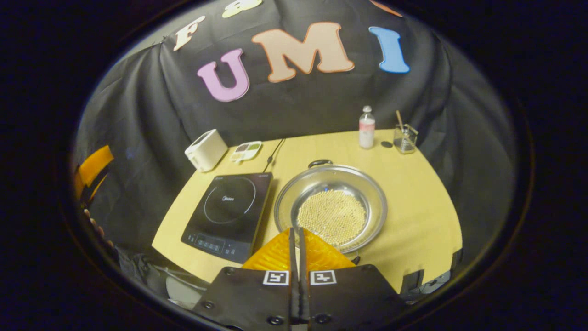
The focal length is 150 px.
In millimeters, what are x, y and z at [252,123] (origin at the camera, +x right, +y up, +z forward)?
(-213, 258, 688)

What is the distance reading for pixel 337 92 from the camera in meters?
0.548

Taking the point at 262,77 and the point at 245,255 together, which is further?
the point at 262,77

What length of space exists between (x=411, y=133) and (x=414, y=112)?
0.239m

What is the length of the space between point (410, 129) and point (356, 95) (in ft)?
0.975

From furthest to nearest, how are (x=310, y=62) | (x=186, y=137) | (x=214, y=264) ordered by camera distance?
(x=186, y=137)
(x=310, y=62)
(x=214, y=264)

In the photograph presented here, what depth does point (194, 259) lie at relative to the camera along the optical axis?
0.292 meters

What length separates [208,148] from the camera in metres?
0.617

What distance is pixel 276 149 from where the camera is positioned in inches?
27.30

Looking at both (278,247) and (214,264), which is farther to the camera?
(214,264)

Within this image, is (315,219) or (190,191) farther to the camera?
(190,191)

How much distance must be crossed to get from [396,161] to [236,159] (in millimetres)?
703

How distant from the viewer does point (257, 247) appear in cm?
33.0

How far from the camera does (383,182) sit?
424 mm

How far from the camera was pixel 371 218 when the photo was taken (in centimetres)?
32.4

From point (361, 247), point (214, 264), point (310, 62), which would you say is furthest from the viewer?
point (310, 62)

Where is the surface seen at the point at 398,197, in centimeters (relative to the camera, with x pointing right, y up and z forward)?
(31.8, -9.8, 36.5)

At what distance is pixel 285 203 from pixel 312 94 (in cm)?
51.8

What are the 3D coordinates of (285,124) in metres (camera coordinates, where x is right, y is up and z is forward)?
(-0.048, 0.247, 0.693)

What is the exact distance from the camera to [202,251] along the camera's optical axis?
0.914 feet

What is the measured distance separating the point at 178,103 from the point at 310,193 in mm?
824

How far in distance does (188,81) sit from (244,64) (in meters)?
0.312

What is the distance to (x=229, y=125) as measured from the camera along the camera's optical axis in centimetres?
68.9
